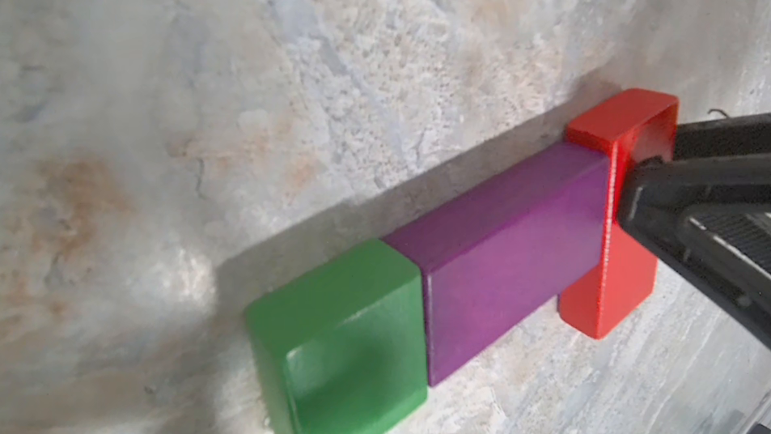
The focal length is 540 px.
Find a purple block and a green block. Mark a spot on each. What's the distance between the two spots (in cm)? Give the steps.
Purple block: pixel (506, 244), depth ≈ 10.6 cm
Green block: pixel (339, 325), depth ≈ 8.6 cm
Difference across the image ≈ 3.3 cm
Depth difference = 10.6 − 8.6 = 2.0 cm
Total distance = √(difference across the image² + depth difference²) = √(3.3² + 2.0²) = 3.9 cm
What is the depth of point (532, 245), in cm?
11.2
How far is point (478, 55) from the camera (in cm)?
10.7
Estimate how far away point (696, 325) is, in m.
0.249
